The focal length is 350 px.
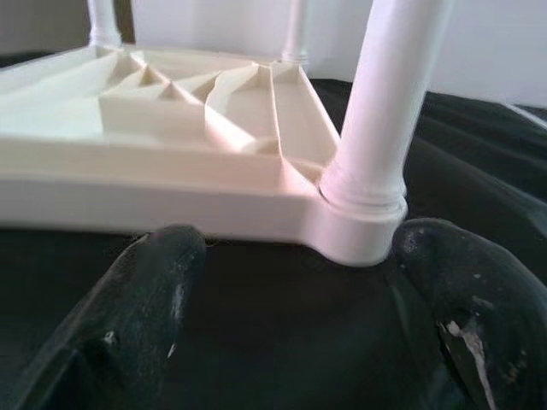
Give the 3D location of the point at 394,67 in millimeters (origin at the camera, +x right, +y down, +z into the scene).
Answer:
(59, -65, 168)

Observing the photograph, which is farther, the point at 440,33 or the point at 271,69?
the point at 271,69

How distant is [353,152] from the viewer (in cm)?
18.7

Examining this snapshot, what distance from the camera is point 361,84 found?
6.89 inches

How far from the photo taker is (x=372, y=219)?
7.78 inches

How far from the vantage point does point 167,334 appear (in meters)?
0.070

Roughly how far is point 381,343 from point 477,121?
1.496 feet

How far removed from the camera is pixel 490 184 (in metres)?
0.290

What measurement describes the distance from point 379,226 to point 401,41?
9.8 centimetres

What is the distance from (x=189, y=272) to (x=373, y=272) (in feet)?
0.497

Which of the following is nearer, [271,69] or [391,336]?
[391,336]

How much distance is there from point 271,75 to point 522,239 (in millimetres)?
402

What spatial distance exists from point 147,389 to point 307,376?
3.78 inches

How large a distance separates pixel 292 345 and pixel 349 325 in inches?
1.24

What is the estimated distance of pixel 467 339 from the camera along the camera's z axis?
2.65 inches

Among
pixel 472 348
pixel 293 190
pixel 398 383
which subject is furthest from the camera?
pixel 293 190

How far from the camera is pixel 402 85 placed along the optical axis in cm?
17.3

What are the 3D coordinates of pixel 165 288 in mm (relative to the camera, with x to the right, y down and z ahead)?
(-22, 18, 71)

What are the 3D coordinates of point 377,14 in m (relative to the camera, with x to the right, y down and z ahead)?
(0.048, -0.087, 0.160)

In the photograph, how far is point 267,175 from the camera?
24.3 cm

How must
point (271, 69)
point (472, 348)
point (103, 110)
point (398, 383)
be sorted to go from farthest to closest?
1. point (271, 69)
2. point (103, 110)
3. point (398, 383)
4. point (472, 348)

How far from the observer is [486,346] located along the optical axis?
0.206ft
